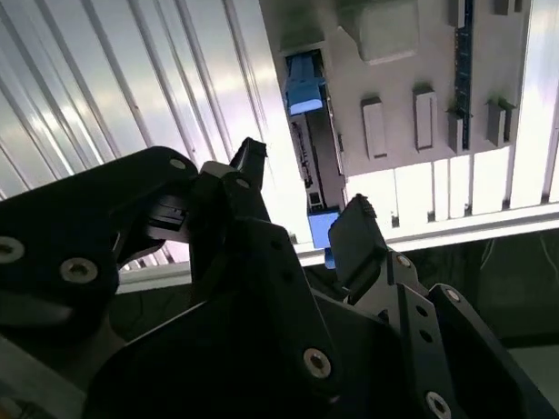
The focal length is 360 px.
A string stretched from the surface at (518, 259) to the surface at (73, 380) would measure 1690 mm.
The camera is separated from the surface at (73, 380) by 57 mm.
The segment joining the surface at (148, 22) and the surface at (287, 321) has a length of 329 mm.
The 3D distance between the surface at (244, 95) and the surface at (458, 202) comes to 256 mm.
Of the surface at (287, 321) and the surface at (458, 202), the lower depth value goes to the surface at (287, 321).
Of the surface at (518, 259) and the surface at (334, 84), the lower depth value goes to the surface at (334, 84).
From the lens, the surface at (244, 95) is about 344 mm away.
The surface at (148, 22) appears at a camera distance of 314 mm.
